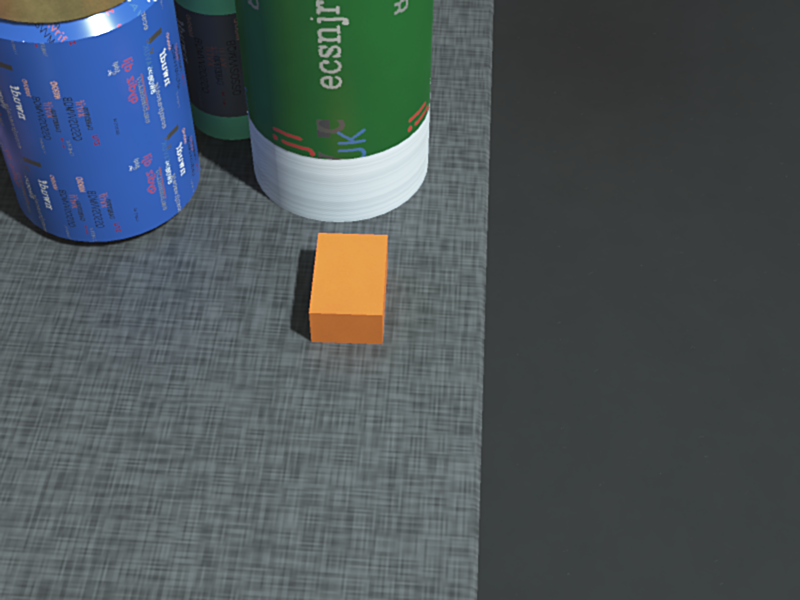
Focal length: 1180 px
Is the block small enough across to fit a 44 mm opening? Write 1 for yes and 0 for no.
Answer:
1
